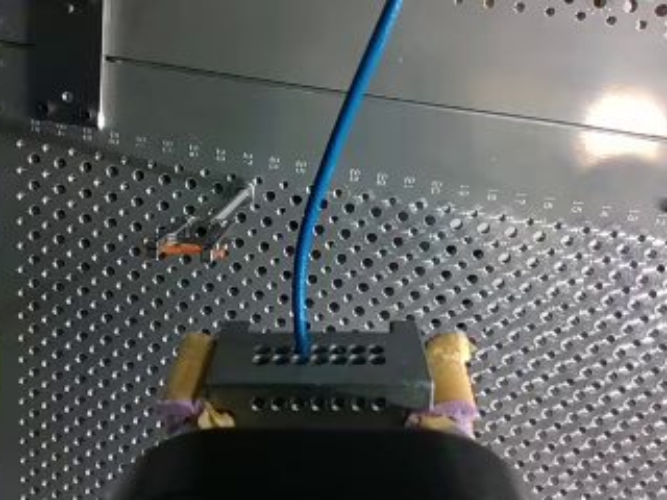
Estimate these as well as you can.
<question>the depth at the spot at <169, 36>? Reply in plain English.</question>
<answer>Maybe 439 mm.</answer>
<question>Need to know the nearer one: the spot at <634, 386> or the spot at <488, 23>. Reply in plain English.</question>
<answer>It's the spot at <488, 23>.</answer>
<question>Find the difference in distance from the camera, the spot at <105, 413> versus the spot at <665, 223>. Reply in plain English.</question>
<answer>I'd say 70 mm.</answer>
<question>For this image, is the spot at <657, 282> less than 300 mm away from the camera? Return a boolean.</question>
<answer>False</answer>
